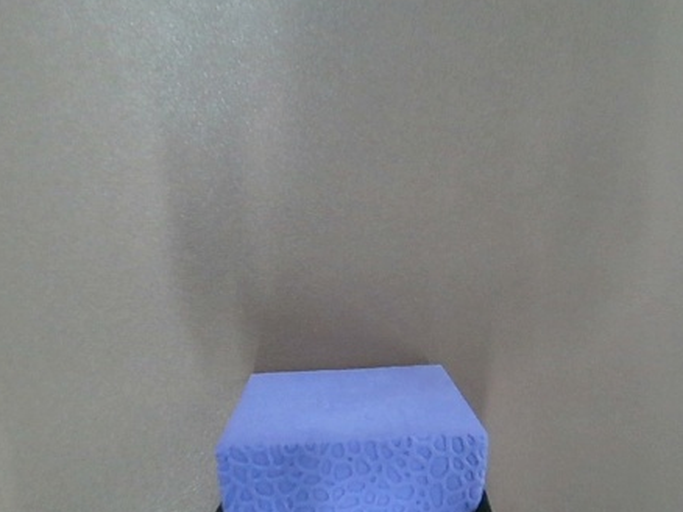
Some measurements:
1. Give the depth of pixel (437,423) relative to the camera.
0.134 meters
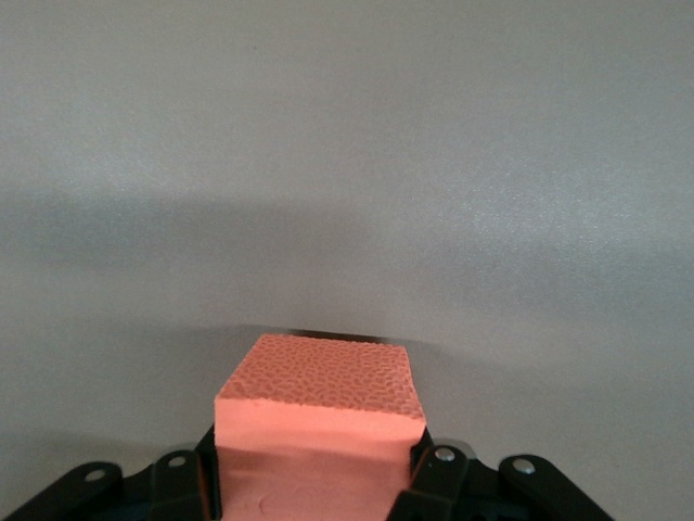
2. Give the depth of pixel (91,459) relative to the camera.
0.197 meters
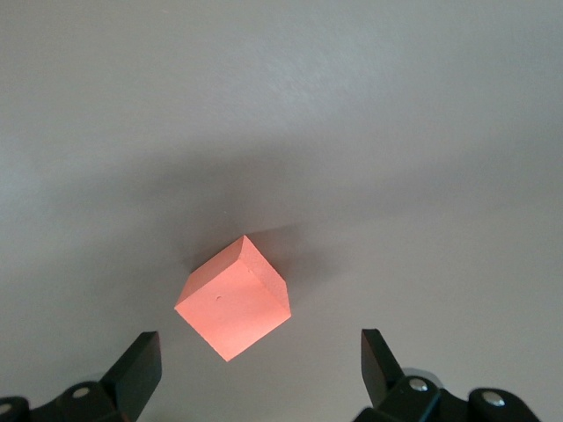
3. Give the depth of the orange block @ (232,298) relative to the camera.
0.249 meters
